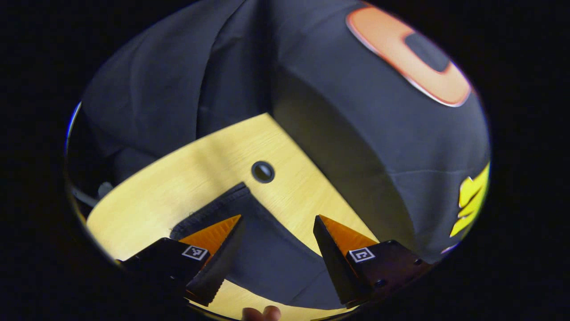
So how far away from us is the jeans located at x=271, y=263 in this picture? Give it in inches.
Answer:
10.0 inches.
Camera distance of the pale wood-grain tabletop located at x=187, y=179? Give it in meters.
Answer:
0.265 meters.
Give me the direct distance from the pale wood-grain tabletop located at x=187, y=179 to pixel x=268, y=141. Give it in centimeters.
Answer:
26.8 centimeters.
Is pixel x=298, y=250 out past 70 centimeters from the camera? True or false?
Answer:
False.
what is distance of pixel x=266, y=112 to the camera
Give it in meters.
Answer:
0.409 meters.
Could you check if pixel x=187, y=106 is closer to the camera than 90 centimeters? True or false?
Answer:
True.
